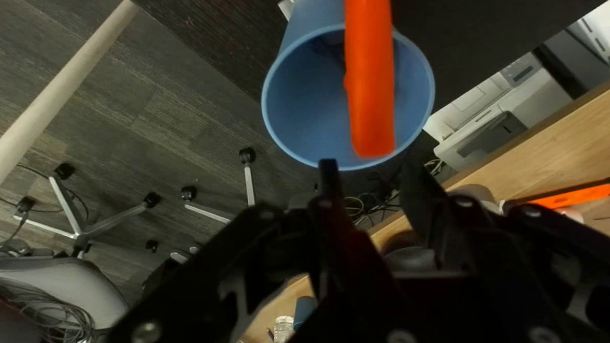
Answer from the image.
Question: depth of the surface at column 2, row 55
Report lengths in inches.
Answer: 56.4

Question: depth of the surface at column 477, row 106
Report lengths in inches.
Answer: 47.0

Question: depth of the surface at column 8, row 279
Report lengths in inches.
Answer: 60.6

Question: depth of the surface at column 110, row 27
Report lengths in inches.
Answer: 34.3

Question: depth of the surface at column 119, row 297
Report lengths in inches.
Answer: 68.6

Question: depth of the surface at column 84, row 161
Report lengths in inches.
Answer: 68.7

